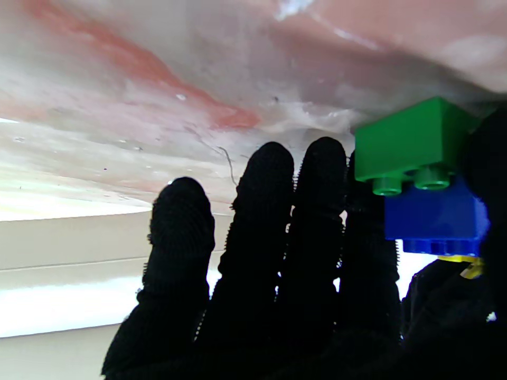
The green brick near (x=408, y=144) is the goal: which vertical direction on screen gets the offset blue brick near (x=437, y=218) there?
Up.
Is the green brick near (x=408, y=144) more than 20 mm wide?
Yes.
